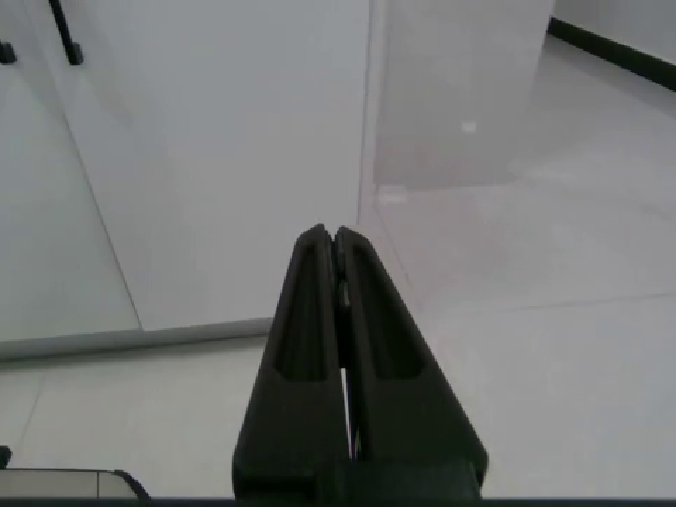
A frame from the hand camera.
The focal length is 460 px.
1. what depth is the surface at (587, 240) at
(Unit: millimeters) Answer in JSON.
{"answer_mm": 1175}
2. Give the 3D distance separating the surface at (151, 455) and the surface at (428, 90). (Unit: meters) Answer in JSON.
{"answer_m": 1.094}
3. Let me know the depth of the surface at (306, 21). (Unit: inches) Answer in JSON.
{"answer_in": 21.5}
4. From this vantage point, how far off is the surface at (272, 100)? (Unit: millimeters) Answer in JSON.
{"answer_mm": 593}
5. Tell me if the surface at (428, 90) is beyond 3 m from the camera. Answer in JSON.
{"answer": false}
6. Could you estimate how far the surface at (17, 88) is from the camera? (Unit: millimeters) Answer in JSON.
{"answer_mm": 527}
